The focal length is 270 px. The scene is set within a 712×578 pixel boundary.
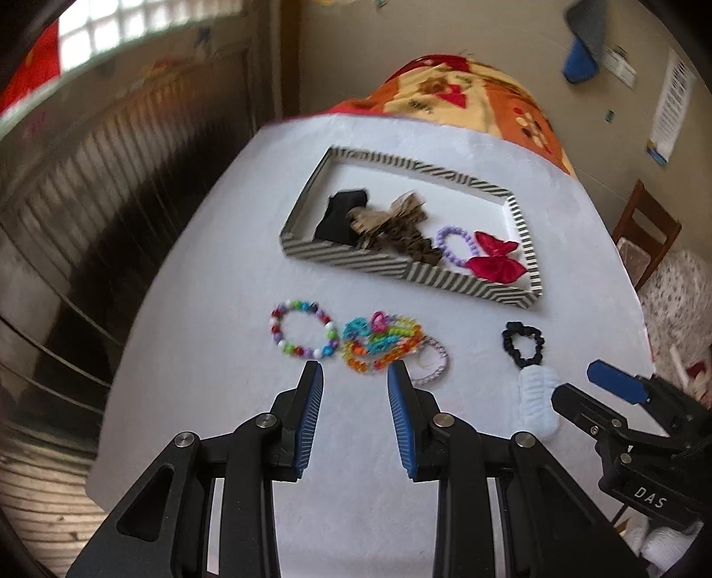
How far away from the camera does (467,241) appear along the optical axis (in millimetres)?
363

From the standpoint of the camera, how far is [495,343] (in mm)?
287

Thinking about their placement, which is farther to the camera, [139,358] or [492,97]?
[492,97]

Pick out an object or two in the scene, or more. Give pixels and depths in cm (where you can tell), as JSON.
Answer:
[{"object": "wooden chair", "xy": [645, 236]}, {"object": "white scrunchie", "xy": [539, 400], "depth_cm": 22.2}, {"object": "black scrunchie", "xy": [523, 343], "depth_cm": 28.8}, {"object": "striped tray", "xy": [402, 268], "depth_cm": 30.2}, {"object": "multicolour bead bracelet", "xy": [302, 330]}]

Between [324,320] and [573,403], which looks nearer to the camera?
[573,403]

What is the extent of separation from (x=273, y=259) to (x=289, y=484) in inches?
9.78

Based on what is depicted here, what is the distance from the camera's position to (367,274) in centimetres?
31.9

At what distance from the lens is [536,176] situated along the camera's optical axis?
1.465ft

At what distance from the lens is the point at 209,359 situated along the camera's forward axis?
24.7cm

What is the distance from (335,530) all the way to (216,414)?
0.15 m

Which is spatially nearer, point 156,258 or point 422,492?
point 422,492

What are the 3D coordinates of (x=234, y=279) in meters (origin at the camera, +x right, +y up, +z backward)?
(-0.143, 0.022, -0.300)

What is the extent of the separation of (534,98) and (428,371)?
2.771 ft

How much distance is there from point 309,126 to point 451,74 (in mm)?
443

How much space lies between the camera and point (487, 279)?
307 mm

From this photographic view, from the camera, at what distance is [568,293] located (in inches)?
13.53

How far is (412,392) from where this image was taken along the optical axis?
0.311 feet

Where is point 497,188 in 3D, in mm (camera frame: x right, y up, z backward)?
(248, 193, -406)
